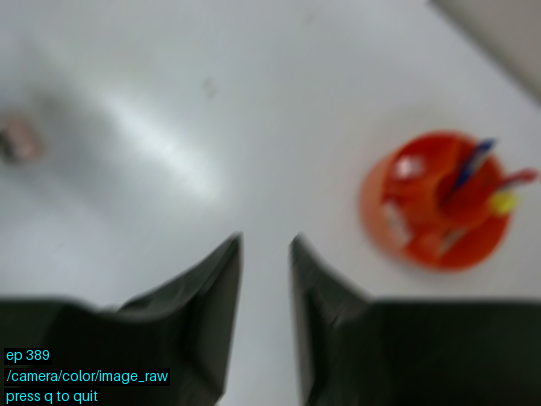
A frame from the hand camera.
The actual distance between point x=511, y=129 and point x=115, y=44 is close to 0.554 metres.
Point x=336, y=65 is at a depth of 0.451 metres.
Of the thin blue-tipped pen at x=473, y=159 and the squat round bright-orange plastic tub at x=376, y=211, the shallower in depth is the thin blue-tipped pen.
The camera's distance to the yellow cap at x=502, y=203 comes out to 0.346 metres.
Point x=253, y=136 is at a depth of 0.433 metres.
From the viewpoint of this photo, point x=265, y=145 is 0.433 metres away.
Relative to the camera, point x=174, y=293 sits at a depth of 0.083 metres.
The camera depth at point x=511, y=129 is 0.464 metres.
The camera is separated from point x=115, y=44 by 0.428 metres.
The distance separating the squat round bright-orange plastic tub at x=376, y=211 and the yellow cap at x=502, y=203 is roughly 0.132 metres.
